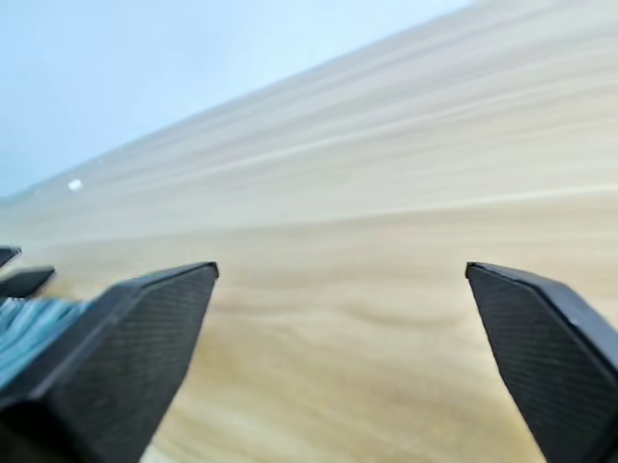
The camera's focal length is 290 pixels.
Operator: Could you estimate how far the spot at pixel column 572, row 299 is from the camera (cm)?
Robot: 6.2 centimetres
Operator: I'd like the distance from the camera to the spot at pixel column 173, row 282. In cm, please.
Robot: 7.5 centimetres
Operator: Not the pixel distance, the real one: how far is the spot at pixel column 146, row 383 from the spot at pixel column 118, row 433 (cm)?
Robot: 1.0 centimetres
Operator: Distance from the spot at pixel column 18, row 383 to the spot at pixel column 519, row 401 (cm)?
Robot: 10.3 centimetres
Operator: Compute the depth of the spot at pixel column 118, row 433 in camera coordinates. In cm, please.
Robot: 5.8 centimetres
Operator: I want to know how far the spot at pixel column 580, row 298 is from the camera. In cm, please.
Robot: 6.3 centimetres
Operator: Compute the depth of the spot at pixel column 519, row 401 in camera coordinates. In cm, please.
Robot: 7.3 centimetres
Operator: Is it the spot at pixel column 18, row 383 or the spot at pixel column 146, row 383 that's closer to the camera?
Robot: The spot at pixel column 18, row 383
